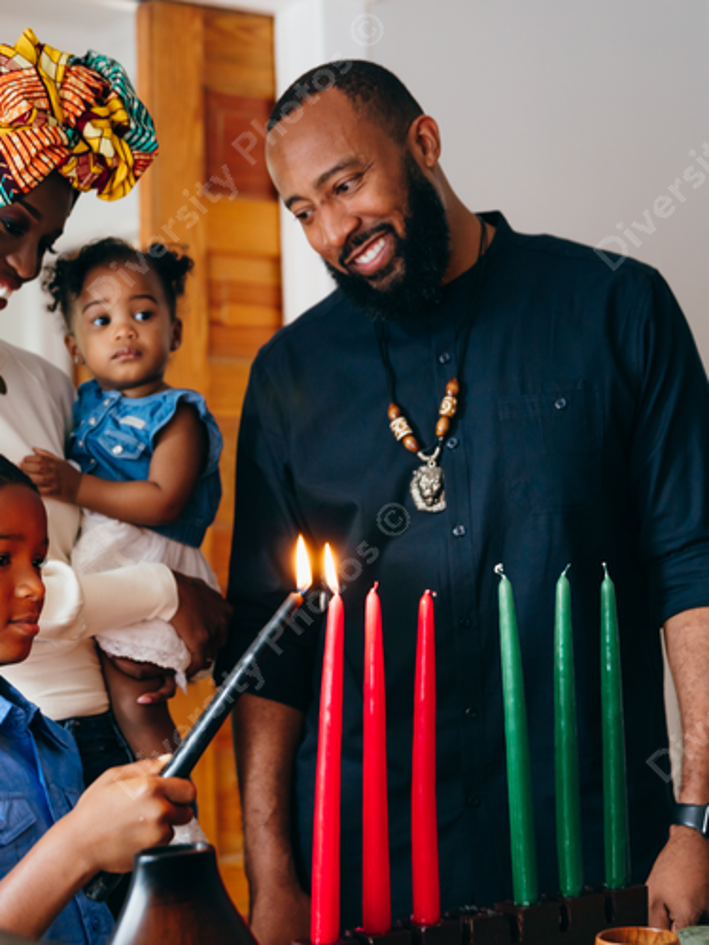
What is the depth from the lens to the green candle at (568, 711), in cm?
84.0
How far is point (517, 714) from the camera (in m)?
0.801
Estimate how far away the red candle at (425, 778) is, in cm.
77.5
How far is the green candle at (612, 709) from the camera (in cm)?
85.4
